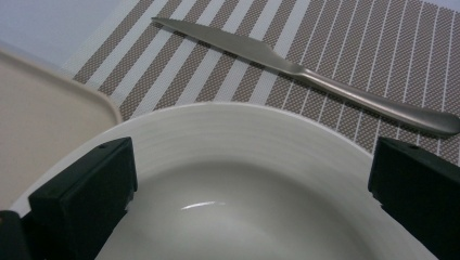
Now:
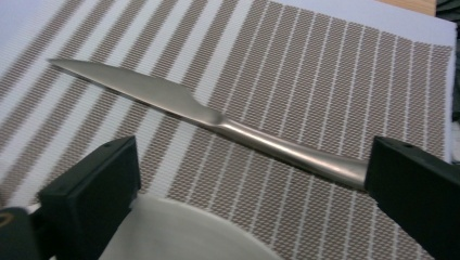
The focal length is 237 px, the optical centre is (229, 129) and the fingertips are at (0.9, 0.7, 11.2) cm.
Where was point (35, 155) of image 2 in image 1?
[144, 90]
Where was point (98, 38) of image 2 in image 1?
[191, 2]
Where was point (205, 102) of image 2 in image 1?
[284, 55]
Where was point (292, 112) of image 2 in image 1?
[360, 65]
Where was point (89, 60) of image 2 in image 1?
[183, 19]
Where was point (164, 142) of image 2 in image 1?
[250, 86]
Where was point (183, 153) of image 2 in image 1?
[267, 94]
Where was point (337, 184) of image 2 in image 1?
[402, 128]
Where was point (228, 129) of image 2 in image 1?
[305, 77]
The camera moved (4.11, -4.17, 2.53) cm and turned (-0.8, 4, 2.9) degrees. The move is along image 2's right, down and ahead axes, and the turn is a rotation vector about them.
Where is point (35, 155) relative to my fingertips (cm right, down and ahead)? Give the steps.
In image 1: (144, 90)
Lens distortion: small
Without the rotation = (144, 90) rotated by (0.8, -4, -2.9) degrees = (123, 90)
Shift in x = 123 - 35 = 88 px
Pixels from centre = 123 - 229 = -106 px
Depth = (focal length × move right - pixels from centre × move ahead) / shift = (237 × 4.11 - (-106) × 2.53) / 88 = (974.07 - (-268.18)) / 88 = 1242.25 / 88 = 14.1 cm
Right of the camera ≈ -11.7 cm
Down from the camera ≈ 1.6 cm
Offset = (right, down, depth) - fingertips = (-11.7, 1.6, 14.1) - (0.9, 0.7, 11.2) = (-12.6, 0.9, 2.9) cm
Between the fingers? no
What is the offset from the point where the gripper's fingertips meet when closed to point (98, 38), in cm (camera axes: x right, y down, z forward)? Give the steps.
In image 1: (191, 2)
Lens distortion: small
Without the rotation = (191, 2) rotated by (0.8, -4, -2.9) degrees = (167, -2)
Shift in x = 167 - 98 = 69 px
Pixels from centre = 167 - 229 = -62 px
Depth = (focal length × move right - pixels from centre × move ahead) / shift = (237 × 4.11 - (-62) × 2.53) / 69 = (974.07 - (-156.86)) / 69 = 1130.93 / 69 = 16.4 cm
Right of the camera ≈ -9.2 cm
Down from the camera ≈ -6.4 cm
Offset = (right, down, depth) - fingertips = (-9.2, -6.4, 16.4) - (0.9, 0.7, 11.2) = (-10.1, -7.1, 5.2) cm
Between the fingers? no
